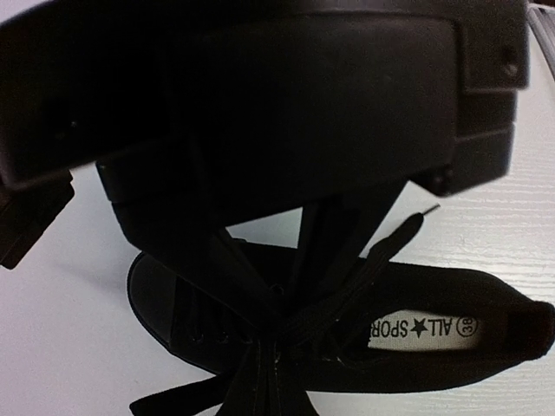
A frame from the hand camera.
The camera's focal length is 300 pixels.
Operator: Distance of the point at (80,354) from the lens (cm)? A rough figure will do. Just the number.
Robot: 23
Operator: depth of the point at (348,255)
Measure in cm. A rough figure will do. Just the number.
Robot: 8
Operator: Does the gap between the lens and the point at (207,320) exceed 40 cm?
Robot: no
Operator: Depth-wise, which is further back, the point at (88,238) or the point at (132,315)?
Robot: point at (88,238)
Operator: Compute the depth of the point at (337,243) in camera coordinates. Measure in cm. A rough figure will do. Just the number.
Robot: 8
Operator: The point at (254,385): less than 3 cm from camera?
Robot: no
